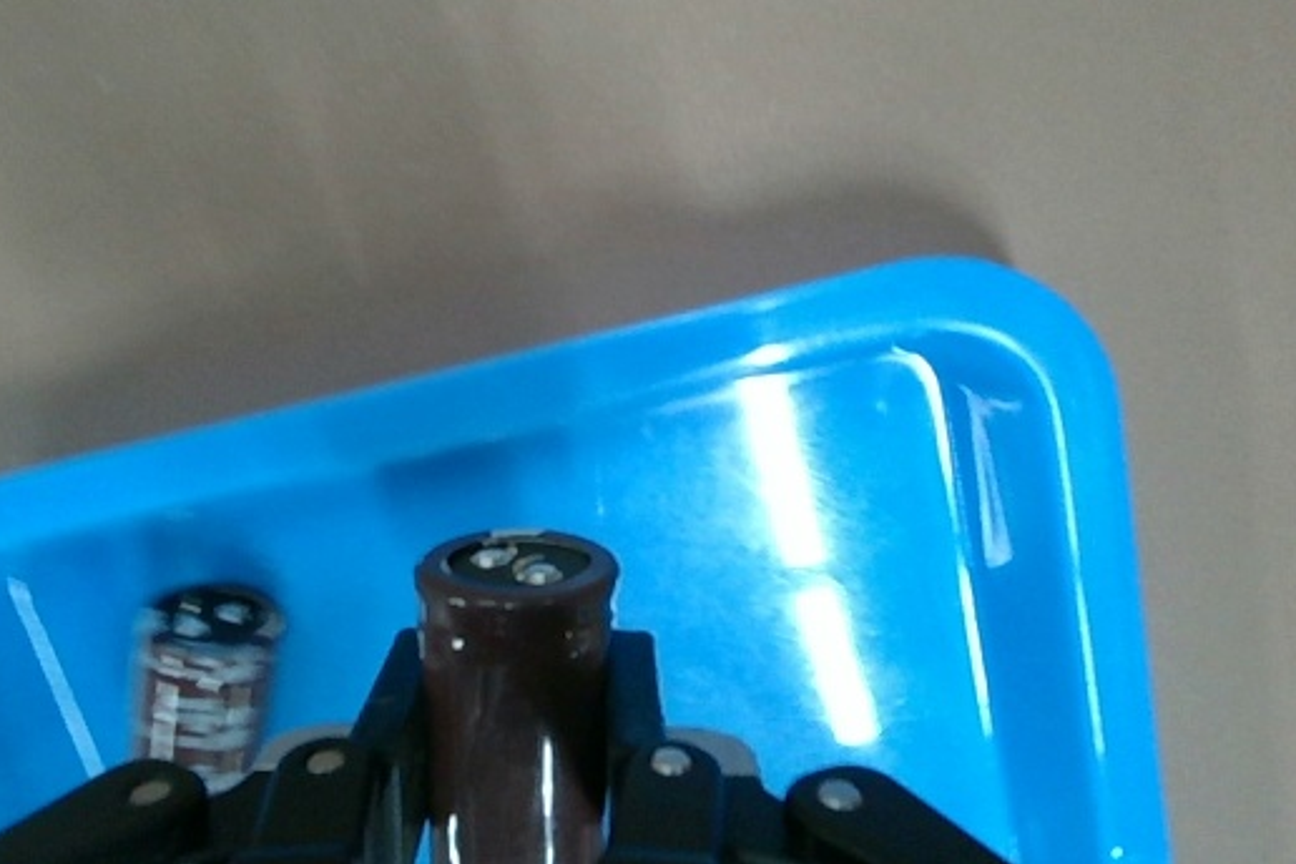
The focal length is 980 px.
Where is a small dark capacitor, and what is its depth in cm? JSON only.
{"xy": [204, 679], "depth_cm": 20.7}
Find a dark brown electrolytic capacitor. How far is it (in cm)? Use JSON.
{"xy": [518, 659], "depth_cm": 13.5}
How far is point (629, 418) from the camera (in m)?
0.21
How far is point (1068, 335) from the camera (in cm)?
17.6
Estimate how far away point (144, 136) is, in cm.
20.0
